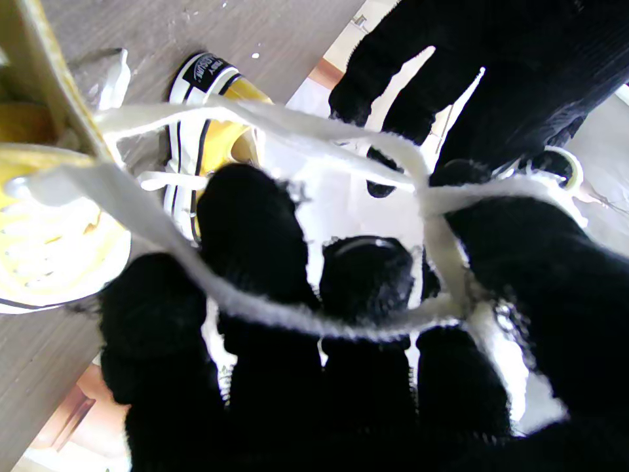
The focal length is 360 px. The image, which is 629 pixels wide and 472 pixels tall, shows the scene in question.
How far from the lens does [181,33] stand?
232 millimetres

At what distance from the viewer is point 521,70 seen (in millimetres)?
124

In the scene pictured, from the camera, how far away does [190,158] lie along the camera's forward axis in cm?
28.2

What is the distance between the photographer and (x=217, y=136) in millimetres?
270

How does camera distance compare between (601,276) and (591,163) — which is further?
(591,163)

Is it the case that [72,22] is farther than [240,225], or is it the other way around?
[72,22]

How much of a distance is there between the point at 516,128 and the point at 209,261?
114mm

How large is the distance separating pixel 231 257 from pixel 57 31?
0.450 feet

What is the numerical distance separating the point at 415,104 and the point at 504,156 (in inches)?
2.12

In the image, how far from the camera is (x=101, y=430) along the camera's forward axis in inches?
16.92

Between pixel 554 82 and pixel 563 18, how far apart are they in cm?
2.0

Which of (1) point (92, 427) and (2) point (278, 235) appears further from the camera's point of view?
(1) point (92, 427)

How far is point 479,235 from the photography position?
7.7 cm

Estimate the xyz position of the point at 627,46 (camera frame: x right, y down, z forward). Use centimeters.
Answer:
(9.9, -6.0, 10.8)

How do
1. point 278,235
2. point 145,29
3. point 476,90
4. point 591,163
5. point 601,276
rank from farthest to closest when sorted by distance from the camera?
point 591,163
point 145,29
point 476,90
point 278,235
point 601,276

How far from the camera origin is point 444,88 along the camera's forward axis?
0.523 ft

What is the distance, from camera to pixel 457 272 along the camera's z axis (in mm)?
86

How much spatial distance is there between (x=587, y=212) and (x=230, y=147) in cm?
81.6

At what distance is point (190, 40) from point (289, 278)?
23.5 cm

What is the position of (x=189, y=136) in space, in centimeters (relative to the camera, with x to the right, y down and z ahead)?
(-9.2, -7.3, 26.9)

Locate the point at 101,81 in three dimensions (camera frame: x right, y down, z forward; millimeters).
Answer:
(-108, -79, 188)

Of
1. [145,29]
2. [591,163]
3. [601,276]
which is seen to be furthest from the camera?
[591,163]

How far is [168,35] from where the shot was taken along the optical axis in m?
0.222
